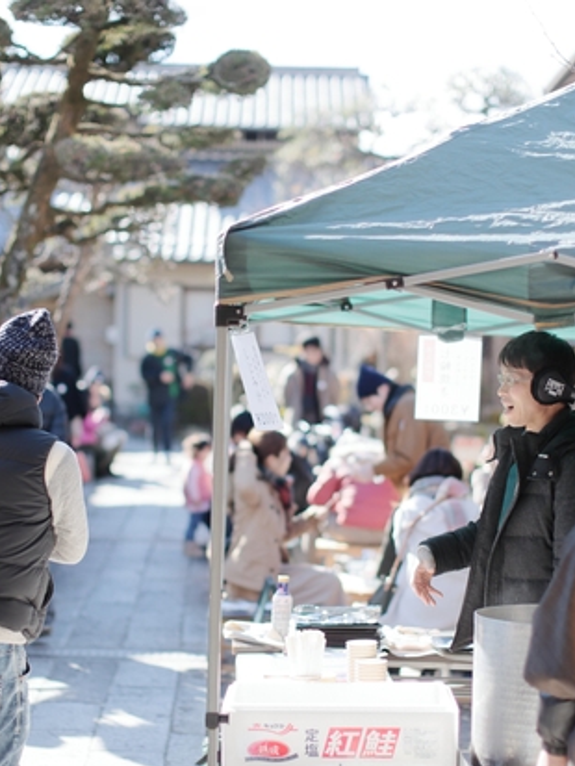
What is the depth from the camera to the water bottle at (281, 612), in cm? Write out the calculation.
Edge pixels: (284, 574), (279, 638)
Actual size parallel to the image plane ~ 24.9 cm
Apparent size = sqrt((284 - 279)**2 + (638 - 574)**2) = 64 px
Focal length ~ 1300 px
Distance = focal length * actual size / apparent size = 1300 * 24.9 / 64 = 505.8 cm
